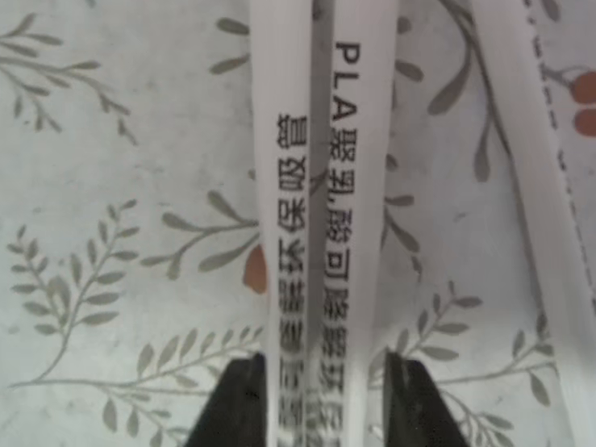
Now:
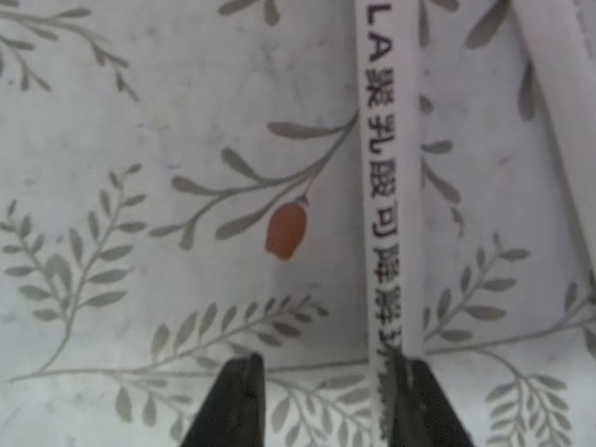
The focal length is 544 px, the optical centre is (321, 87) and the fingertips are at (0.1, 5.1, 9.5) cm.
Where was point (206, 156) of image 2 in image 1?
[194, 197]
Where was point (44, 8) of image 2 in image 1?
[59, 60]
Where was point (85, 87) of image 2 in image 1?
[91, 130]
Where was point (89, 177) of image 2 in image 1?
[90, 208]
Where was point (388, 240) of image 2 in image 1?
[338, 282]
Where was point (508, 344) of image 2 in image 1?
[460, 383]
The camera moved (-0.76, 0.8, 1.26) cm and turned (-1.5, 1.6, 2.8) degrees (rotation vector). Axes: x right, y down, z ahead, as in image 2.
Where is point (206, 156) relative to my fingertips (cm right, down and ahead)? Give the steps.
In image 1: (194, 197)
Lens distortion: small, but non-square pixels can throw off triangulation
Depth ≈ 10.3 cm
Right of the camera = (x − centre x) × depth ÷ focal length = (206 − 321) × 10.3 ÷ 544 = -2.2 cm
Down from the camera = (y − centre y) × depth ÷ focal length = (156 − 87) × 10.3 ÷ 544 = 1.3 cm
Offset = (right, down, depth) − fingertips = (-2.2, 1.3, 10.3) − (0.1, 5.1, 9.5) = (-2.3, -3.8, 0.8) cm
Between the fingers? no
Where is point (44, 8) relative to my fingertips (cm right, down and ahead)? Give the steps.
In image 1: (59, 60)
Lens distortion: small
Corrected for the turn = (59, 60) rotated by (1.5, -1.6, -2.8) degrees = (38, 59)
Parallax in y = 59 − 8 = 51 px
Pixels from centre = 59 − 87 = -28 px
Depth = (focal length × move down − pixels from centre × move ahead) ÷ parallax = (544 × 0.8 − (-28) × 1.26) ÷ 51 = (435.2 − (-35.28)) ÷ 51 = 470.48 ÷ 51 = 9.2 cm
Right of the camera = (x − centre x) × depth ÷ focal length = (44 − 321) × 9.2 ÷ 544 = -4.7 cm
Down from the camera = (y − centre y) × depth ÷ focal length = (8 − 87) × 9.2 ÷ 544 = -1.3 cm
Offset = (right, down, depth) − fingertips = (-4.7, -1.3, 9.2) − (0.1, 5.1, 9.5) = (-4.8, -6.4, -0.3) cm
Between the fingers? no
